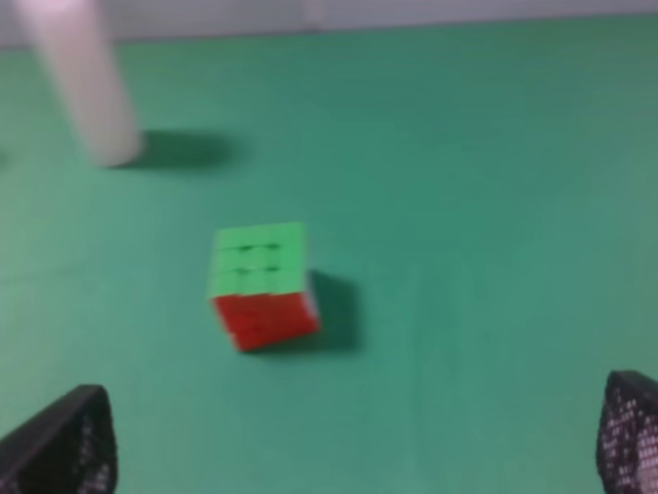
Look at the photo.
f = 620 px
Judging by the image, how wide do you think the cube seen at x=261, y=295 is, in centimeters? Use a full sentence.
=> Side to side, the width of the cube seen at x=261, y=295 is about 6 cm.
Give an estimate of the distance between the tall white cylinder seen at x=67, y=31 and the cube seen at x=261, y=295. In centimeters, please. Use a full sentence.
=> The segment joining the tall white cylinder seen at x=67, y=31 and the cube seen at x=261, y=295 has a length of 23 cm.
